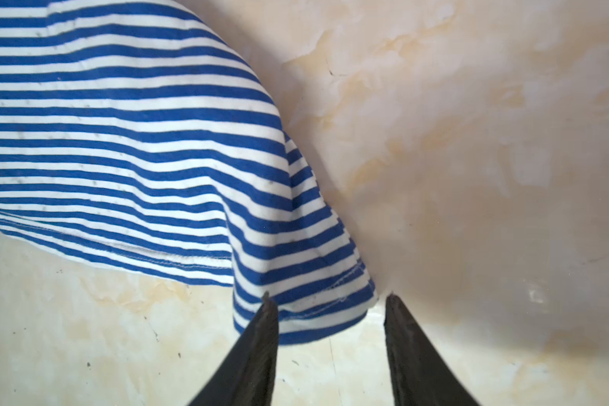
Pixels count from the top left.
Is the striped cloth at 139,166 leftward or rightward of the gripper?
left

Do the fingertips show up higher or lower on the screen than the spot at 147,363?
higher

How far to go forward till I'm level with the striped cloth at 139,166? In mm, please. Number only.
56

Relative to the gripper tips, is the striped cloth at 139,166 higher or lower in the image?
higher

